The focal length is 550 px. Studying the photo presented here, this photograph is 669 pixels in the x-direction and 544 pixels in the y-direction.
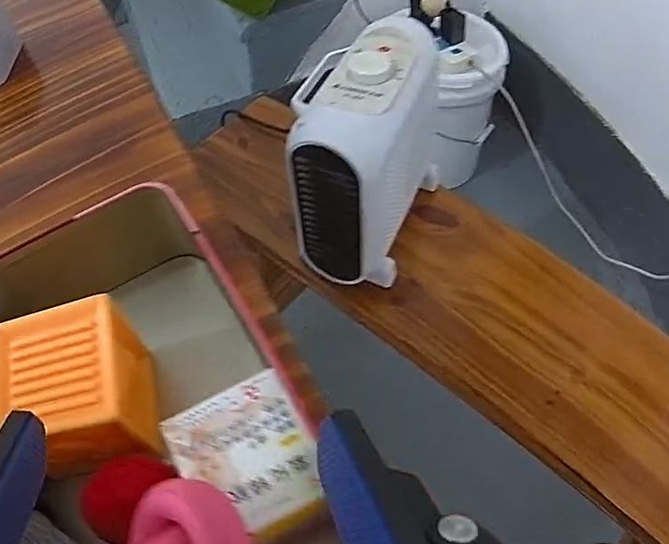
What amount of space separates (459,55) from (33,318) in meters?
1.015

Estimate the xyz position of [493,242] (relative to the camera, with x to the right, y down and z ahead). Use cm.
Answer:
(19.6, -3.5, 65.1)

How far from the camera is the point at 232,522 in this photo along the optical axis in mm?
134

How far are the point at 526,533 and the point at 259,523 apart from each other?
0.845m

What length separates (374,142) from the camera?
46.3cm

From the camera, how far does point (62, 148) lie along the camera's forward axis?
1.097 feet

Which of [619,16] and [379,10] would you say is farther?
[379,10]

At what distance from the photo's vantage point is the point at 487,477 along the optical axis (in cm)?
89.1

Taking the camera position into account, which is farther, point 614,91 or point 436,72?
point 614,91

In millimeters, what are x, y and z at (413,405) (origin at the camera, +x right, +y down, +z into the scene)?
(153, 240, 992)

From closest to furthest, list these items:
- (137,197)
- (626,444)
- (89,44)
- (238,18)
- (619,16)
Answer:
(137,197)
(89,44)
(626,444)
(619,16)
(238,18)

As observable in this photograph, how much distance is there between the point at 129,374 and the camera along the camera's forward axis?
7.73 inches

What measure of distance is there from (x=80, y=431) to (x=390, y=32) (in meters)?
0.500

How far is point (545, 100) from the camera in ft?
3.953

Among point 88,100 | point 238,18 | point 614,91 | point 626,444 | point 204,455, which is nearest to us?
point 204,455

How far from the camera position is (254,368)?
23.5 cm

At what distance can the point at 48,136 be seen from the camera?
34.5 centimetres

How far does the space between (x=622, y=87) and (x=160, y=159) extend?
1000 millimetres

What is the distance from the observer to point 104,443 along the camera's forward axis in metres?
0.182

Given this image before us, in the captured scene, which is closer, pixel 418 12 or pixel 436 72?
pixel 436 72

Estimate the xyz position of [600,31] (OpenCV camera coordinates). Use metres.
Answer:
(0.569, -0.464, 0.948)

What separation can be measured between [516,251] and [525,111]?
80.9cm

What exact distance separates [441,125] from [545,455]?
2.493ft
